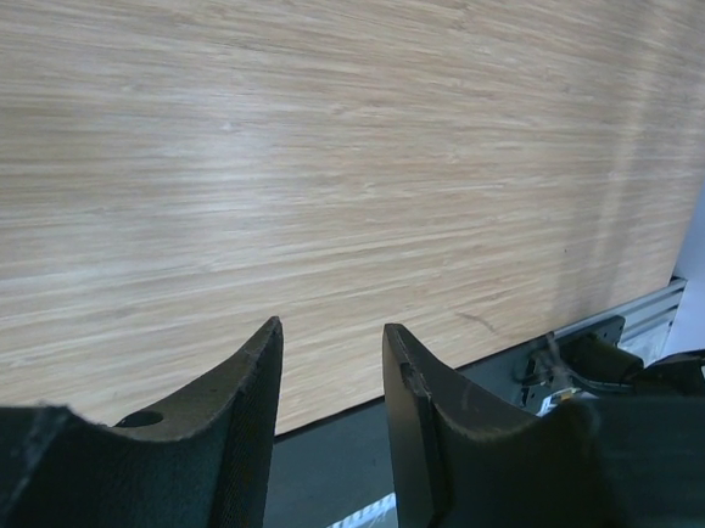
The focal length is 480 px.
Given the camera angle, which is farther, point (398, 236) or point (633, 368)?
point (633, 368)

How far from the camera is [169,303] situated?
0.819ft

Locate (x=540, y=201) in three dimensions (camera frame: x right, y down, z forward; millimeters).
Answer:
(167, -56, 428)

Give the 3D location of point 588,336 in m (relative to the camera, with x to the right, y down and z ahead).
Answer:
(0.275, 0.084, 0.555)

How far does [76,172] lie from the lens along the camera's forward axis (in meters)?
0.204

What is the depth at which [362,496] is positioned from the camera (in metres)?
0.406

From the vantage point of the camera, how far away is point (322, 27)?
25.1 centimetres

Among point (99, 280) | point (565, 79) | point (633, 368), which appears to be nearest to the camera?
point (99, 280)

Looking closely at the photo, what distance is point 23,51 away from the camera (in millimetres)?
181

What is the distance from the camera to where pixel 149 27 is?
204mm

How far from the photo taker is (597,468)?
0.034 meters

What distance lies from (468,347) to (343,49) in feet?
0.922

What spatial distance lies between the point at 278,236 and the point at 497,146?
19.3 cm

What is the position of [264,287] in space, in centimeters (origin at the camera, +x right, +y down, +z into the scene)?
(-5.2, 1.4, 28.2)

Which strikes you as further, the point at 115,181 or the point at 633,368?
the point at 633,368

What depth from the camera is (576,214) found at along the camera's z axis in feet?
1.557

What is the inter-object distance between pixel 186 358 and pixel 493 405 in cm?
22.1

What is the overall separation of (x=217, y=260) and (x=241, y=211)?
3.0 cm

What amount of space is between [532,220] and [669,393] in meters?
0.220

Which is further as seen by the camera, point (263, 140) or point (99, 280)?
point (263, 140)

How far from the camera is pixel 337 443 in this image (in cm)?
36.6

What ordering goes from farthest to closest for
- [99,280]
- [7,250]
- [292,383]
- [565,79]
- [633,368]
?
[633,368] → [565,79] → [292,383] → [99,280] → [7,250]

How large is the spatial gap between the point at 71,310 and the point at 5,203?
5.5cm
